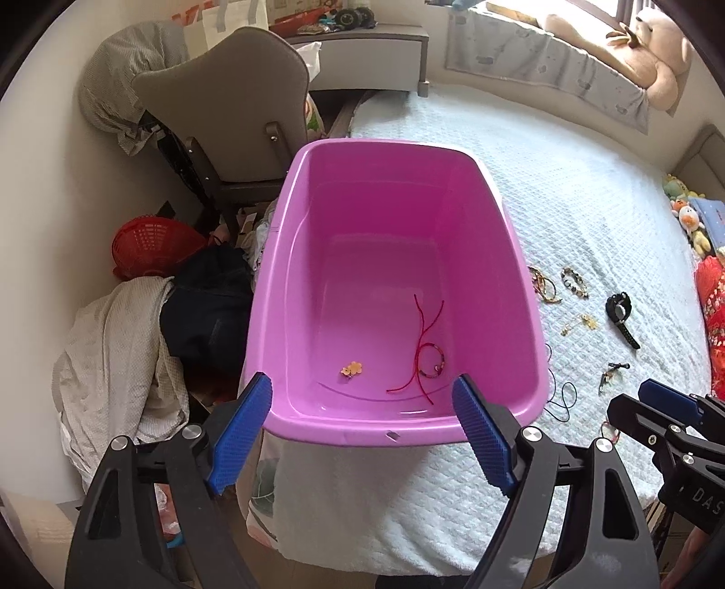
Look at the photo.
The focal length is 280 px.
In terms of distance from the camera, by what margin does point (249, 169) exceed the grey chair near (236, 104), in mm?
Point (249, 169) is farther by 231 millimetres.
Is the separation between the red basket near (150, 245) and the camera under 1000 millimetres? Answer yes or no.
Yes
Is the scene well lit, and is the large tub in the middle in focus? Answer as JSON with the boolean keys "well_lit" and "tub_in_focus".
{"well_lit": true, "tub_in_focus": true}
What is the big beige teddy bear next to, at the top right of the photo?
The window
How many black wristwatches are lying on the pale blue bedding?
One
